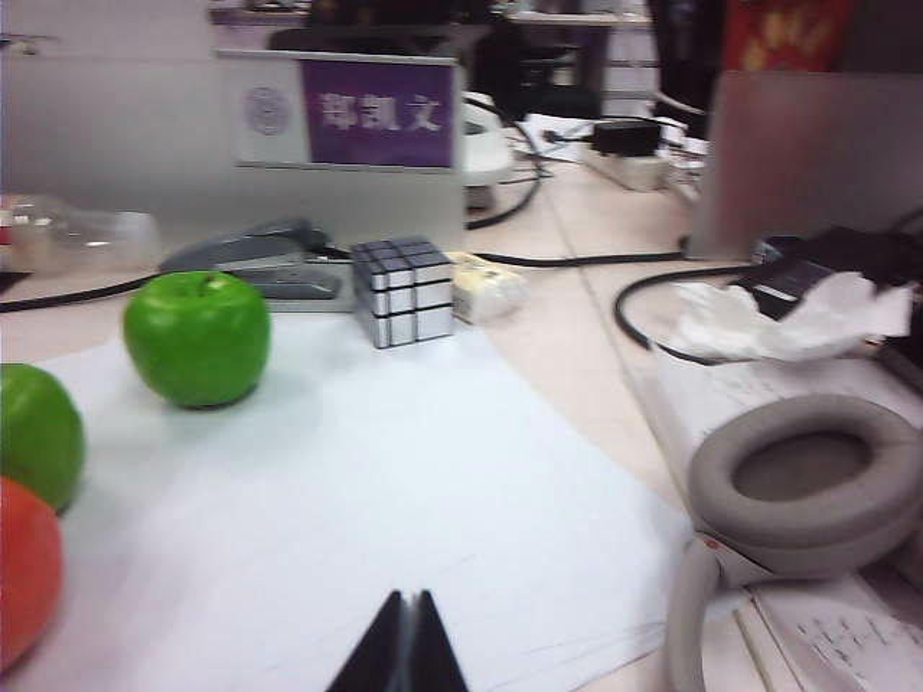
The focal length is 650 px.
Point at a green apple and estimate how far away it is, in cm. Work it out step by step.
Pixel: (196, 325)
Edges: (196, 271), (196, 405)
Size in pixels = 405 - 271 = 134 px
Actual size ~ 7.8 cm
Depth = focal length * actual size / size in pixels = 650 * 7.8 / 134 = 37.8 cm
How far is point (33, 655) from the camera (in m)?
0.250
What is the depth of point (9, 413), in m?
0.274
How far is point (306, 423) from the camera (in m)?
0.382
